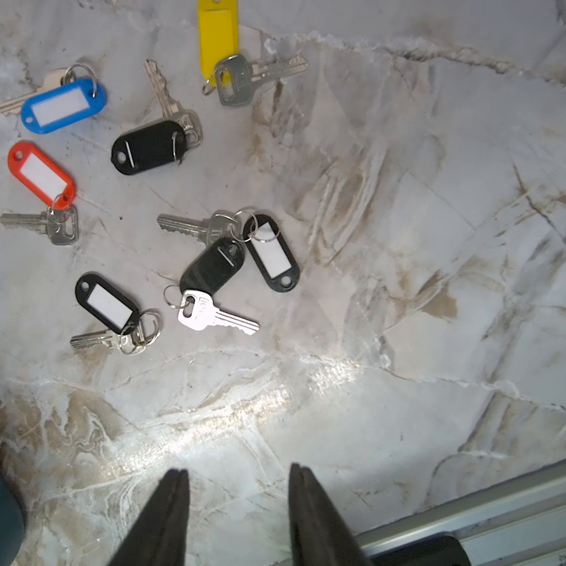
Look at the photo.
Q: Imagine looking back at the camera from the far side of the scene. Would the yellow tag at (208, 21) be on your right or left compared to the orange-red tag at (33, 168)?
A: left
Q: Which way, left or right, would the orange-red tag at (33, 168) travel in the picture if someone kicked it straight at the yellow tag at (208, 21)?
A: right
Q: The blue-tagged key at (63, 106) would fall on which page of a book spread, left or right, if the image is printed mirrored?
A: right
